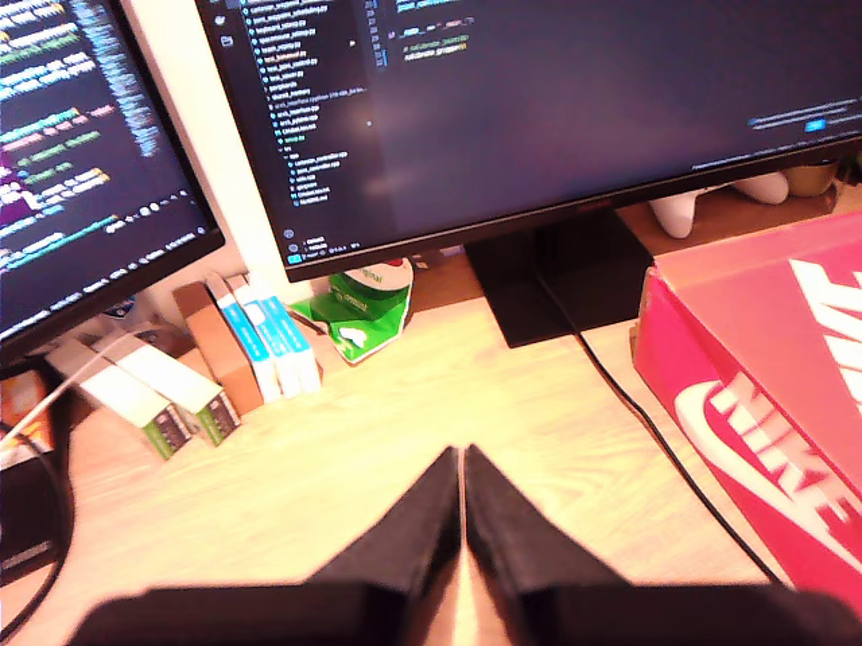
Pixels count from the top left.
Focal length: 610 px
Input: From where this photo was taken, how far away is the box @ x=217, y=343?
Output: Roughly 56.0 cm from the viewpoint.
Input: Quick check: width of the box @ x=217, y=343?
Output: Just about 2.9 cm.
